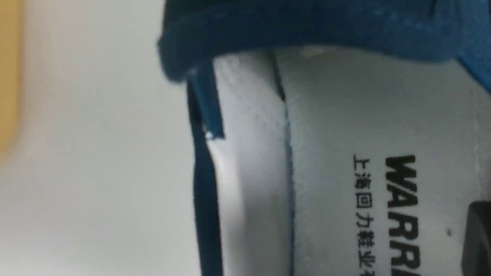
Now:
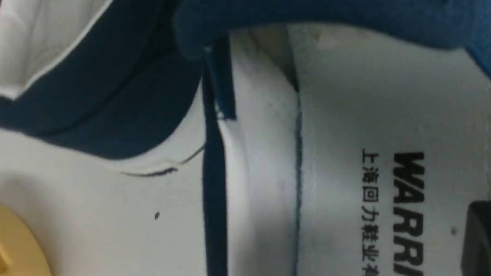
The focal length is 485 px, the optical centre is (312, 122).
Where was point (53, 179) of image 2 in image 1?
out of view
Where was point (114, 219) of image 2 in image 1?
out of view
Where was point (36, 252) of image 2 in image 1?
out of view
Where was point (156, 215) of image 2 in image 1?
out of view
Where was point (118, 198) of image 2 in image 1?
out of view
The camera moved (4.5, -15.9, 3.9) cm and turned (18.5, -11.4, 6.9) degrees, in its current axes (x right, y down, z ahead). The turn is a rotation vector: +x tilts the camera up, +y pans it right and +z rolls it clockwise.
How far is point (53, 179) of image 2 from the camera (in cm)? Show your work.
In image 1: out of view, so can't triangulate
Estimated depth: about 35.4 cm
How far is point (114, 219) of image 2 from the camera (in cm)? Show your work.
In image 1: out of view, so can't triangulate
Estimated depth: about 31.9 cm
